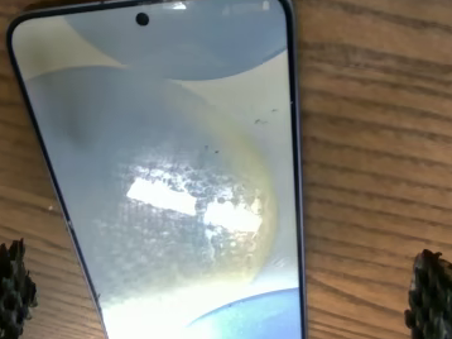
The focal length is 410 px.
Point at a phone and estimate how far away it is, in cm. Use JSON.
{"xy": [155, 72], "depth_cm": 11.0}
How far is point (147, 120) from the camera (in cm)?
11.6
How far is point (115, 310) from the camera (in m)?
0.149
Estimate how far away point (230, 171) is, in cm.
12.3
